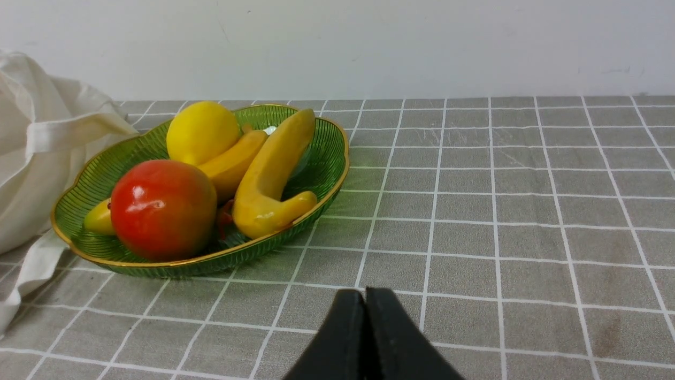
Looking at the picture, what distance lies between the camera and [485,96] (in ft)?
1.912

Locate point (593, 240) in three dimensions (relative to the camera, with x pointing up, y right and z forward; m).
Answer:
(-0.038, 0.195, 0.365)

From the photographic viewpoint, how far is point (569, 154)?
0.466 m

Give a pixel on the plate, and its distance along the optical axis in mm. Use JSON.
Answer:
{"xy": [328, 174], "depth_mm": 438}

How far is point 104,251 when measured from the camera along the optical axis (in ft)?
1.239

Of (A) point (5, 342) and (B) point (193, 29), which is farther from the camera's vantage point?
(B) point (193, 29)

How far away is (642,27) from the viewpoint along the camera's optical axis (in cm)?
50.0

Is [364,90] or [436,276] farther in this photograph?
[364,90]

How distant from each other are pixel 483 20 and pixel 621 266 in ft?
0.998

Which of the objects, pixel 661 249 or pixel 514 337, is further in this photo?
pixel 661 249

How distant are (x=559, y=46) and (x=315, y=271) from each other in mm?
378

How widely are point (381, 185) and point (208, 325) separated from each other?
7.79 inches

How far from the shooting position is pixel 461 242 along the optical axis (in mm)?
373

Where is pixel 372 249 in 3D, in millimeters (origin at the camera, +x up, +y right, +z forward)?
(-46, 27, 373)

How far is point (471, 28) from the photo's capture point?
0.534 metres

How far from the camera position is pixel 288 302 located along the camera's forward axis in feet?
1.098

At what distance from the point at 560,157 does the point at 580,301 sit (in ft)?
0.618

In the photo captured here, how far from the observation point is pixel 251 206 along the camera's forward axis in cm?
36.3
